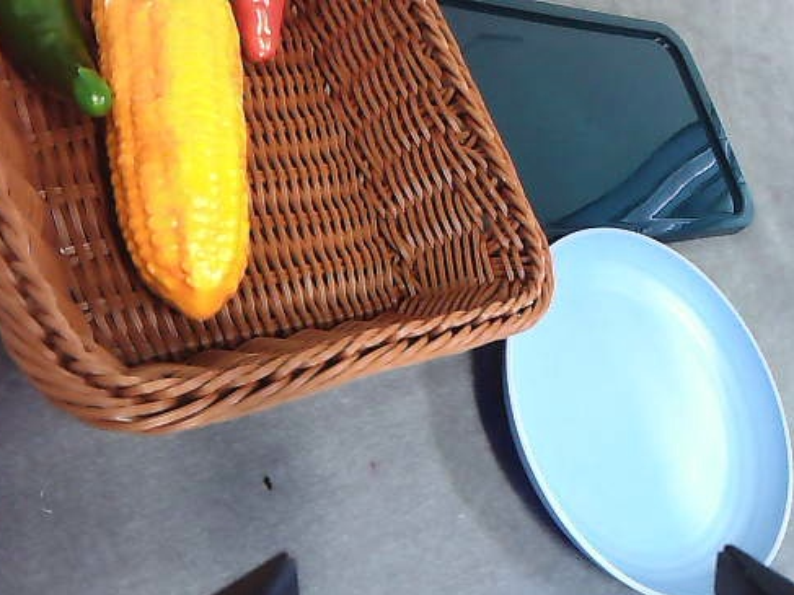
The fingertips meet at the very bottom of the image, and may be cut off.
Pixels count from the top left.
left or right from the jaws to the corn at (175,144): left
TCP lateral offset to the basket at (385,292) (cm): left by 5
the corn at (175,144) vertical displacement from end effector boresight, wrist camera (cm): up by 6
